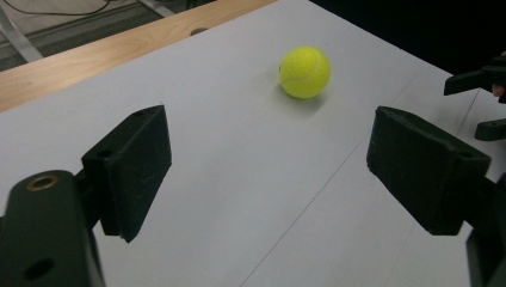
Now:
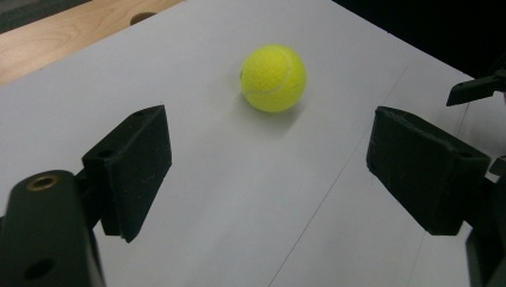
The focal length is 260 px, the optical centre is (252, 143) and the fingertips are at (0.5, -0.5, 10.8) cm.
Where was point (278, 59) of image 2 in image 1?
[310, 54]
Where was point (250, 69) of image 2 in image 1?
[287, 62]
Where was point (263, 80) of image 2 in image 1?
[297, 70]
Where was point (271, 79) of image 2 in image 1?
[304, 69]
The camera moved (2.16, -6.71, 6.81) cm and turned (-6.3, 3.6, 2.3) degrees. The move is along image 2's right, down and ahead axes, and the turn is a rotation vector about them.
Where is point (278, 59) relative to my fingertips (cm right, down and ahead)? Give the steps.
In image 1: (310, 54)
Lens distortion: small
Without the rotation = (310, 54) rotated by (6.3, -3.6, -2.3) degrees = (291, 20)
Parallax in y = 20 - 59 = -39 px
Pixels from centre = 20 - 143 = -123 px
Depth = (focal length * move down - pixels from centre * move ahead) / parallax = (260 * (-6.71) - (-123) * 6.81) / (-39) = (-1744.6 - (-837.63)) / (-39) = -906.97 / (-39) = 23.3 cm
Right of the camera = (x - centre x) * depth / focal length = (278 - 252) * 23.3 / 260 = 2.3 cm
Down from the camera = (y - centre y) * depth / focal length = (59 - 143) * 23.3 / 260 = -7.5 cm
From the fingertips = (right, down, depth) - fingertips = (2.3, -7.5, 23.3) - (0.5, -0.5, 10.8) = (1.8, -7.0, 12.5) cm
Between the fingers? no
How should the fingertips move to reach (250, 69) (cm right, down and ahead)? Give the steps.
In image 1: (287, 62)
Lens distortion: small
Without the rotation = (287, 62) rotated by (6.3, -3.6, -2.3) degrees = (268, 29)
Parallax in y = 29 - 69 = -40 px
Pixels from centre = 29 - 143 = -114 px
Depth = (focal length * move down - pixels from centre * move ahead) / parallax = (260 * (-6.71) - (-114) * 6.81) / (-40) = (-1744.6 - (-776.34)) / (-40) = -968.26 / (-40) = 24.2 cm
Right of the camera = (x - centre x) * depth / focal length = (250 - 252) * 24.2 / 260 = -0.2 cm
Down from the camera = (y - centre y) * depth / focal length = (69 - 143) * 24.2 / 260 = -6.9 cm
From the fingertips = (right, down, depth) - fingertips = (-0.2, -6.9, 24.2) - (0.5, -0.5, 10.8) = (-0.7, -6.4, 13.4) cm
Between the fingers? no
